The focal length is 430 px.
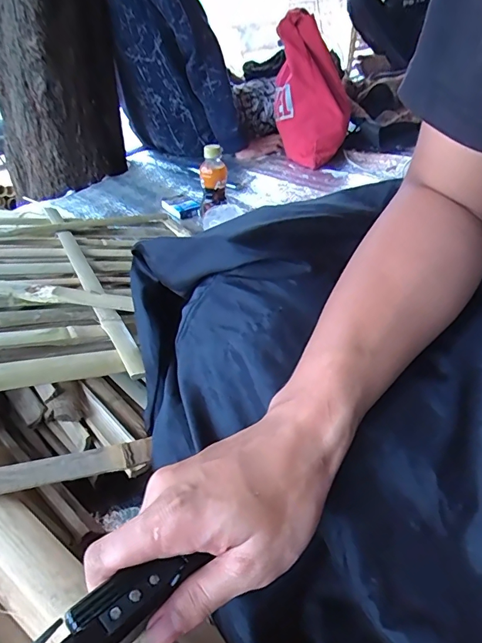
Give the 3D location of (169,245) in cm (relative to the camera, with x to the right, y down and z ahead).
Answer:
(-6.4, -6.8, 39.1)

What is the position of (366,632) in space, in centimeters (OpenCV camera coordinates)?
(7.8, 19.4, 26.9)

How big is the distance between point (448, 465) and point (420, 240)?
155 mm

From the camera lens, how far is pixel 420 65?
0.292 m

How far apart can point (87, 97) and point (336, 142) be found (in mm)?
631

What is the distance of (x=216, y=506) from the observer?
0.674ft

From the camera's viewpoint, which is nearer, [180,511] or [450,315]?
[180,511]

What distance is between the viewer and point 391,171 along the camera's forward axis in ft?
3.609

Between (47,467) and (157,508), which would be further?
(47,467)

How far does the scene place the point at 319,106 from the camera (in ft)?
3.598

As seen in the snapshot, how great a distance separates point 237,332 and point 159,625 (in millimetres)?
198

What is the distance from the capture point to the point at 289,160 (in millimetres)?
1198

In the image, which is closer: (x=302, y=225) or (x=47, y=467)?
(x=47, y=467)

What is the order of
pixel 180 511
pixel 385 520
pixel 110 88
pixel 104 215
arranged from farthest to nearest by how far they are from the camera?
pixel 110 88
pixel 104 215
pixel 385 520
pixel 180 511

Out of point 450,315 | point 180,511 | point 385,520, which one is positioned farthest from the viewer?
point 450,315

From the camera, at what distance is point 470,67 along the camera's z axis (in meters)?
0.269

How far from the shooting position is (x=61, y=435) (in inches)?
16.96

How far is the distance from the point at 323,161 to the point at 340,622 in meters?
1.085

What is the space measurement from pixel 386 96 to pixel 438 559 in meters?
1.369

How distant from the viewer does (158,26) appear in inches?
40.13

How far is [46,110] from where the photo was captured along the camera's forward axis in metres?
0.991

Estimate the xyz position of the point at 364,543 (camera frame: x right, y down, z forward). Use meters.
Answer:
(0.076, 0.136, 0.263)

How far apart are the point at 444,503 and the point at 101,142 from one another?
1.146 metres
